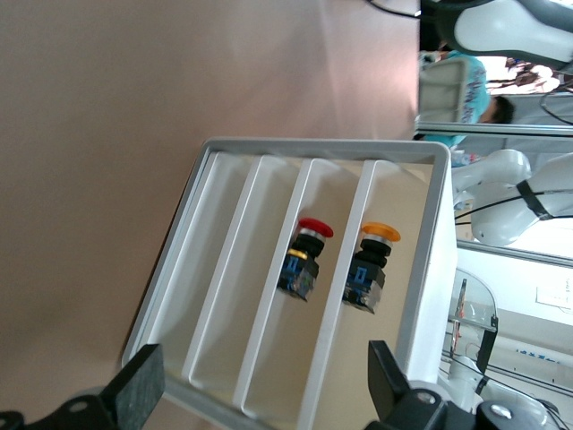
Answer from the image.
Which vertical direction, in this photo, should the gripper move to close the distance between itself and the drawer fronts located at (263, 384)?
Down.
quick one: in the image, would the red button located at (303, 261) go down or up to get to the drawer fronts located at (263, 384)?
Down.
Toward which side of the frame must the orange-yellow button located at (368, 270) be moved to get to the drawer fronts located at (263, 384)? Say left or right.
Left.
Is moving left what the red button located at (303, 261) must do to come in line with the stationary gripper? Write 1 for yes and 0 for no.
1
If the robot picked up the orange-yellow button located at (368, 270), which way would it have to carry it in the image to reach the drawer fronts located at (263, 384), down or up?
Down.
